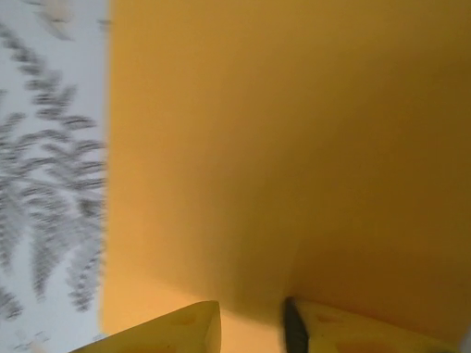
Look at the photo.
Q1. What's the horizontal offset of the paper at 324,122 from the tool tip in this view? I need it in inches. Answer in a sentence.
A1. The left-right offset of the paper at 324,122 with respect to the end effector is 0.5 inches to the right.

